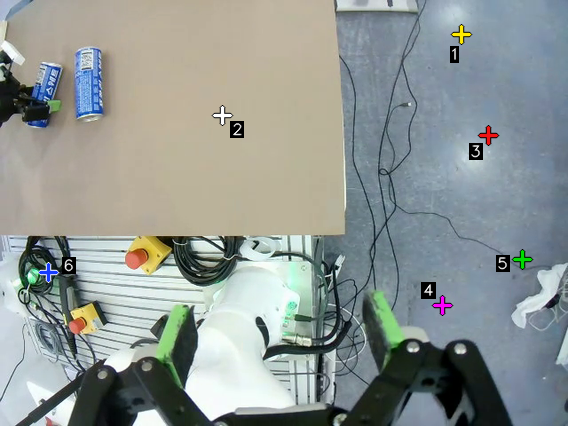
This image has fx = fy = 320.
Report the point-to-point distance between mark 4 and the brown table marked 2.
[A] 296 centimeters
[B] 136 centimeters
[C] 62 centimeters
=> [B] 136 centimeters
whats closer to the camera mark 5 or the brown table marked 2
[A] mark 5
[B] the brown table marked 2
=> [B] the brown table marked 2
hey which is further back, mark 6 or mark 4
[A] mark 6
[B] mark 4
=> [B] mark 4
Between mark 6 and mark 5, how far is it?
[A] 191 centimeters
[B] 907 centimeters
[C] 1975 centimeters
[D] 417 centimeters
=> [A] 191 centimeters
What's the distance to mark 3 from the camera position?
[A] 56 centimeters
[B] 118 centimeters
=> [B] 118 centimeters
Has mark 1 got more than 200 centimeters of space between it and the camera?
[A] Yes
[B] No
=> [B] No
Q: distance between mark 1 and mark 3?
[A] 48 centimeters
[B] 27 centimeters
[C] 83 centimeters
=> [A] 48 centimeters
